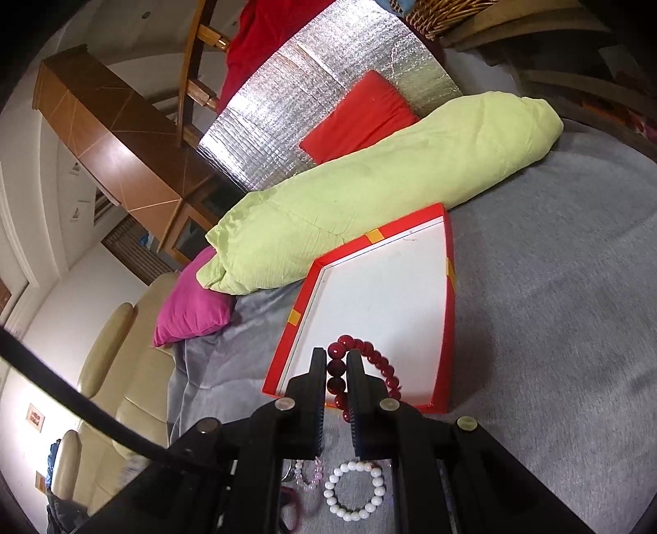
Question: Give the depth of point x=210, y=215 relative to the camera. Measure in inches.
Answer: I'd estimate 38.6 inches.

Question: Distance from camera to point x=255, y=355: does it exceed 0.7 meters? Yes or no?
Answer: no

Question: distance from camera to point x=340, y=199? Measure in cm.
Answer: Approximately 37.7 centimeters.

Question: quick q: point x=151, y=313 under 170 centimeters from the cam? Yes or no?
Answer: yes

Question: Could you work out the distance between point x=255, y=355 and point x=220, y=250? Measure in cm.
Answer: It comes to 28.3 centimeters.

